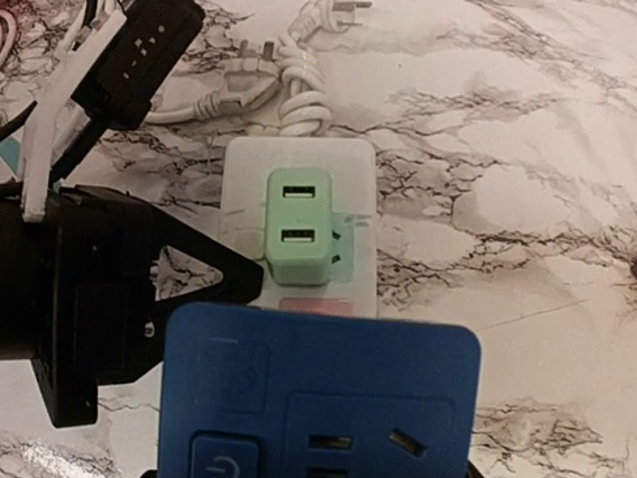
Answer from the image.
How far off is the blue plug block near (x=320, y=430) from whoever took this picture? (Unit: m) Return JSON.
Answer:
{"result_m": 0.074}
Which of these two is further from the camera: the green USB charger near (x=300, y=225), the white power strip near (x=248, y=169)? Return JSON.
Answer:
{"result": "white power strip"}
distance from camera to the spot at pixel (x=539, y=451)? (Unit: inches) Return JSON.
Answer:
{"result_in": 8.5}
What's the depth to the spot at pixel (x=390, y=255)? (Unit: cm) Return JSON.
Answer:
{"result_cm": 24.6}
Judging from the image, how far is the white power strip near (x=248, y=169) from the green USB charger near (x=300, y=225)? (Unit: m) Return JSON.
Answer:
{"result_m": 0.070}
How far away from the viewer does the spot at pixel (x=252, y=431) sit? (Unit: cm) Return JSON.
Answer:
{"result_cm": 7.3}
